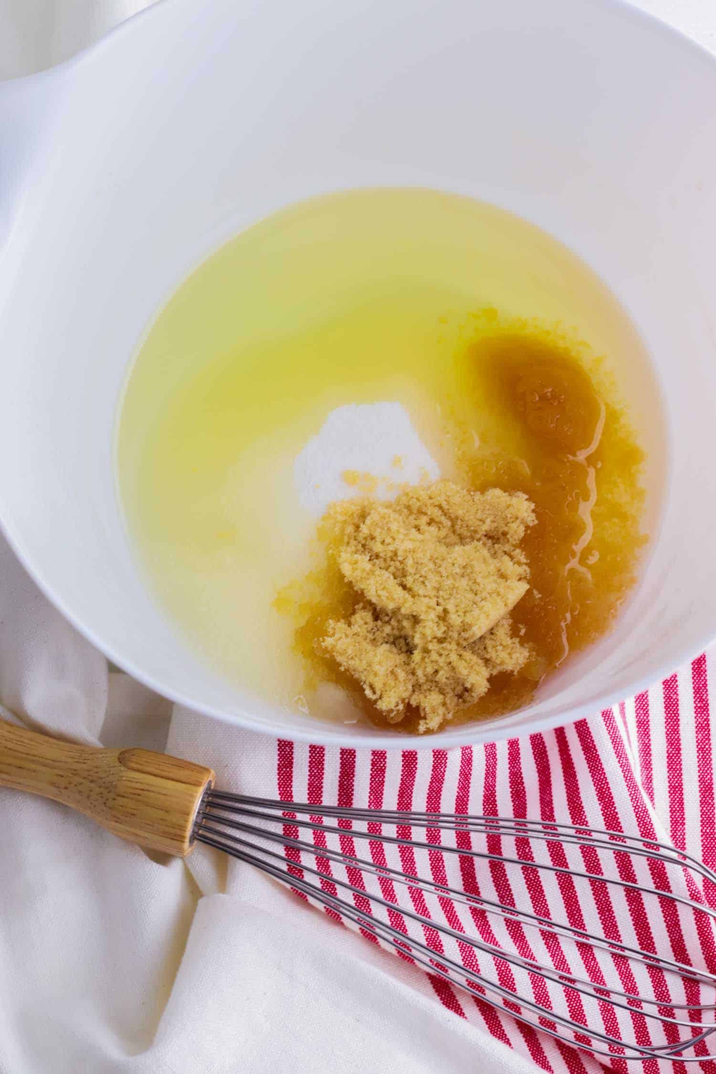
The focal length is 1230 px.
the sugar mound at (x=361, y=454) span across (inches) = 1.6
the sugar mound at (x=361, y=454) distance from lens (inches) = 15.5
distance from the brown sugar at (x=428, y=597) to the sugar mound at (x=361, y=454) (inches) = 2.8
the brown sugar at (x=428, y=597) len (inches) = 2.7
